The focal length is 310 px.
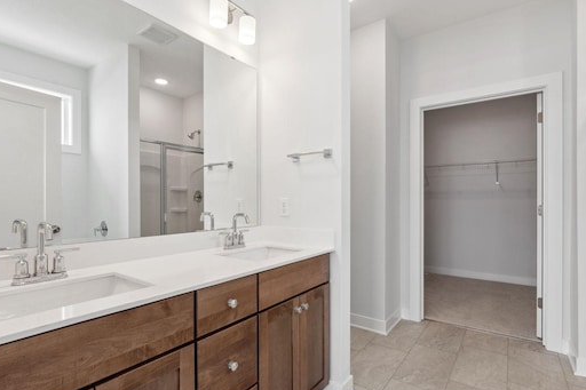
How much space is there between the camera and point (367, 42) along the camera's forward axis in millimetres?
2863

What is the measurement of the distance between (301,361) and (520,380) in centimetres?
151

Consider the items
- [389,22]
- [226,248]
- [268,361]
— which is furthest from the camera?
[389,22]

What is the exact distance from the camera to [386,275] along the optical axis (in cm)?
268

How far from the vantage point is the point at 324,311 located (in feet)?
5.69

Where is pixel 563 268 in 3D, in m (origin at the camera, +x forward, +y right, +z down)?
(2.39, 2.03, 0.56)

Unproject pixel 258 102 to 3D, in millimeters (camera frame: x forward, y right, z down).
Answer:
(2183, -248, -642)

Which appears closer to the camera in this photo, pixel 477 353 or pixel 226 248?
pixel 226 248

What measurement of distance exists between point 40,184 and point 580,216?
304 cm

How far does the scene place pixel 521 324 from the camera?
9.29 feet

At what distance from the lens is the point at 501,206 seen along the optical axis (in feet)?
14.2

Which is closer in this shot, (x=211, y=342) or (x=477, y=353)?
(x=211, y=342)

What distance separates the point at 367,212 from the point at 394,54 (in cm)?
150

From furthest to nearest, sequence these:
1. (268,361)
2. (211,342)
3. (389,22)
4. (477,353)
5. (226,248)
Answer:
(389,22) > (477,353) > (226,248) > (268,361) > (211,342)

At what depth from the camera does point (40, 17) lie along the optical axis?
1.25m

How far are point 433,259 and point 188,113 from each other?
434cm

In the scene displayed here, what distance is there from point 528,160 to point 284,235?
148 inches

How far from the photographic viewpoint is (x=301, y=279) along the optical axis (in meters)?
1.55

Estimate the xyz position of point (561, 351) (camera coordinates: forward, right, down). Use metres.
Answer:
(2.35, 2.00, 1.18)

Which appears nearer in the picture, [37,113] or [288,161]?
[37,113]

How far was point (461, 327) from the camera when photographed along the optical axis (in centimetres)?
277

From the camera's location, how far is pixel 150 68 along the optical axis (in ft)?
5.45

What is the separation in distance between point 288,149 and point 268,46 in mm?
744
